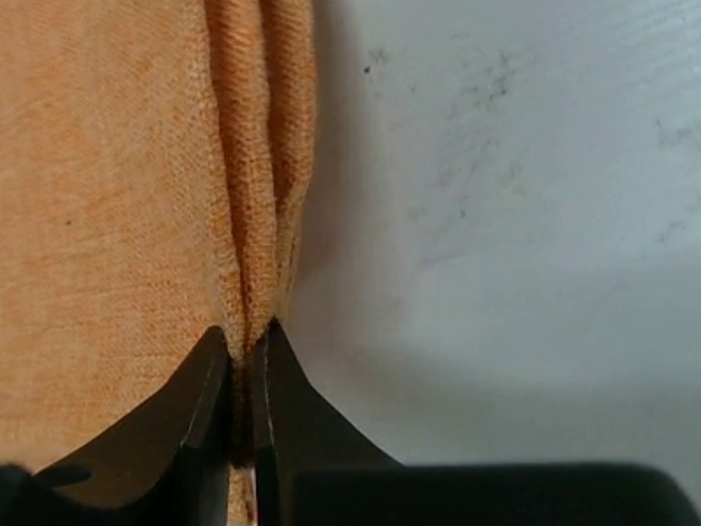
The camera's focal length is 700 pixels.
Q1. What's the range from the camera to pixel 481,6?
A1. 15.4 centimeters

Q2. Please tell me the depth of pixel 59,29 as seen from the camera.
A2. 19.8 centimeters

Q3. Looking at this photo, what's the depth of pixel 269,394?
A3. 10.2 centimeters

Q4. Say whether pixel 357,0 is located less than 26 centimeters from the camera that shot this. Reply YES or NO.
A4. YES

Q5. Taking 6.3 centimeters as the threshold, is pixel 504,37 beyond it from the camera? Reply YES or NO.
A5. YES

